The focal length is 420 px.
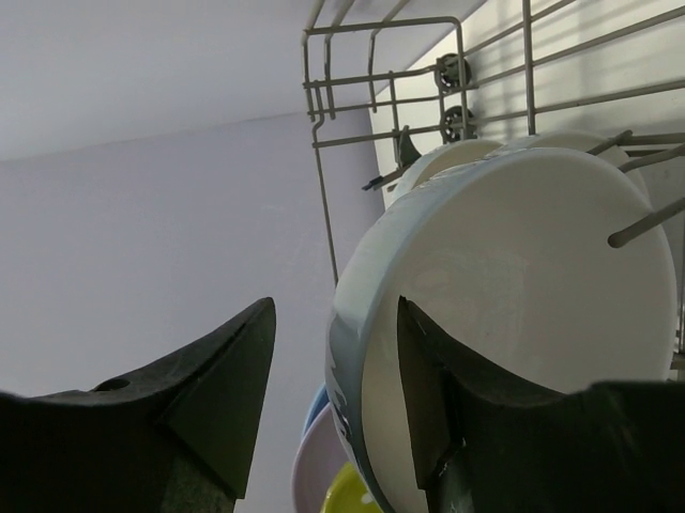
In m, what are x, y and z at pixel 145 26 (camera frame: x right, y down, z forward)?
(-0.140, -0.155, 0.282)

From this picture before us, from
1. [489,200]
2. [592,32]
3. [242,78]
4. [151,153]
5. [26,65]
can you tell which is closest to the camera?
[489,200]

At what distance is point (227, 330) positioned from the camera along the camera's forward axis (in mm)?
108

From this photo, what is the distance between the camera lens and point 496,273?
18.0 cm

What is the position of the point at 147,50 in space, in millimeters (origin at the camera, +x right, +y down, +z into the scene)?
(-162, -161, 329)

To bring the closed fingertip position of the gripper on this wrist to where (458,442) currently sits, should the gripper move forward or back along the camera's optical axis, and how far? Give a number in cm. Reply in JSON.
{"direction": "back", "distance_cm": 8.3}

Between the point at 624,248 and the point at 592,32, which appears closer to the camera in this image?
the point at 624,248

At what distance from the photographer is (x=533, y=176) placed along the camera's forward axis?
14.9 cm

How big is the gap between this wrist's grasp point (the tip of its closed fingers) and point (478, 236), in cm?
6.5

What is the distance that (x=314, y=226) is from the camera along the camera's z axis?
79.2cm

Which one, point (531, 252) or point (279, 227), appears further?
point (279, 227)

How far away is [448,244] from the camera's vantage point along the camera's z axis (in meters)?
0.17

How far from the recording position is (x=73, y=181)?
2.307ft

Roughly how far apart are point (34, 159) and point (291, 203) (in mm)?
428

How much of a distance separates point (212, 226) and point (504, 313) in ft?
2.16

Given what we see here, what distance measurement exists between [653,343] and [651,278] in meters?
0.03

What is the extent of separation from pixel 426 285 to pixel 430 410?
3.40 inches

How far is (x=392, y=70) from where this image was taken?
50.5 centimetres

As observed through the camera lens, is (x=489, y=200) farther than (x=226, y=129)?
No

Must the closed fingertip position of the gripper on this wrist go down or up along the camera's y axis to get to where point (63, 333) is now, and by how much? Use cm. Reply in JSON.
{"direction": "down", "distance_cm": 12.1}

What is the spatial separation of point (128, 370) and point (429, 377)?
814mm

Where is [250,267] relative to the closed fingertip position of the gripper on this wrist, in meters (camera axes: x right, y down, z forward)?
(-0.181, 0.006, 0.630)

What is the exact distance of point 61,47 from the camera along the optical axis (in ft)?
0.97

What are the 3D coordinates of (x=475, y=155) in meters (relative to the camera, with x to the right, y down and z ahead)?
(0.081, -0.065, 0.276)

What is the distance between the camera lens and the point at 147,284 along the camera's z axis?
0.75 meters

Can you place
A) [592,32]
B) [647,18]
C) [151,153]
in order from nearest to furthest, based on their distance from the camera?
1. [647,18]
2. [592,32]
3. [151,153]
